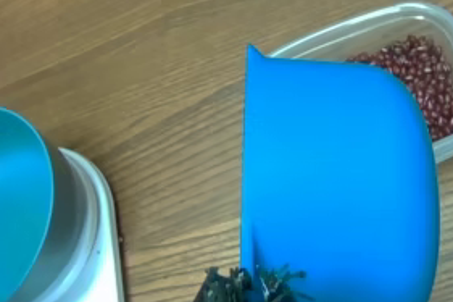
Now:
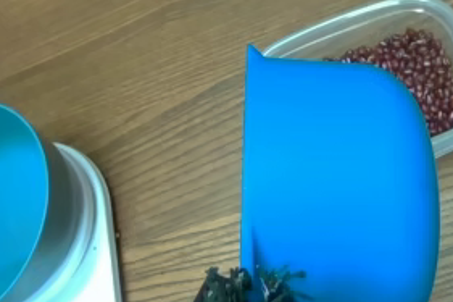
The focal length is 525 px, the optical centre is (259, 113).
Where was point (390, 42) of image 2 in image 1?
[392, 49]
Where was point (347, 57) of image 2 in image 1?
[348, 62]
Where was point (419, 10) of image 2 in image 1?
[420, 17]
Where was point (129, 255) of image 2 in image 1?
[132, 260]
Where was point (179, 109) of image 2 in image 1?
[183, 114]
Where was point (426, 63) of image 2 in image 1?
[427, 70]
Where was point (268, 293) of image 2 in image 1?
on the gripper
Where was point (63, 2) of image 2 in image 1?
[68, 8]
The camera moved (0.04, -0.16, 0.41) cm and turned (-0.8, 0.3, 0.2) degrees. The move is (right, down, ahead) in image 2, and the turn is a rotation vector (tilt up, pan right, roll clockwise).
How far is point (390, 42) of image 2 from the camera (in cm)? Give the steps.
Same point in image 1: (392, 49)
Lens distortion: small
Corrected for the turn = (392, 49) rotated by (0.8, -0.3, -0.2) degrees = (389, 41)
Parallax in x = 389 − 390 = -1 px, too small to triangulate
Estimated depth ≈ 39.4 cm
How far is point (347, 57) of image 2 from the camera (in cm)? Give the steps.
Same point in image 1: (348, 62)
Lens distortion: small
Corrected for the turn = (348, 62) rotated by (0.8, -0.3, -0.2) degrees = (345, 54)
Parallax in y = 54 − 57 = -3 px, too small to triangulate
Estimated depth ≈ 40.0 cm
